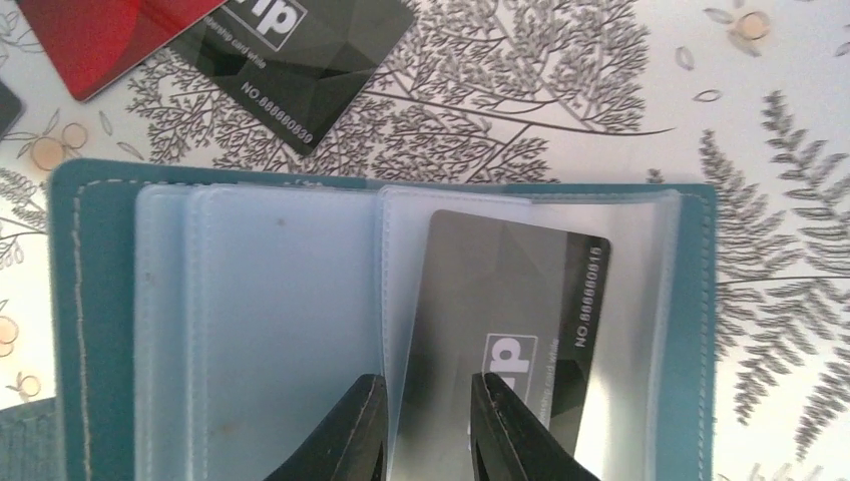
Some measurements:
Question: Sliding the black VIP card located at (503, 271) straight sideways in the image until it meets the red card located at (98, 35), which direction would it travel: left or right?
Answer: Left.

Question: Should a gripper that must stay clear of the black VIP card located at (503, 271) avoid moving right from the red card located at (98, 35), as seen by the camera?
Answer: Yes.

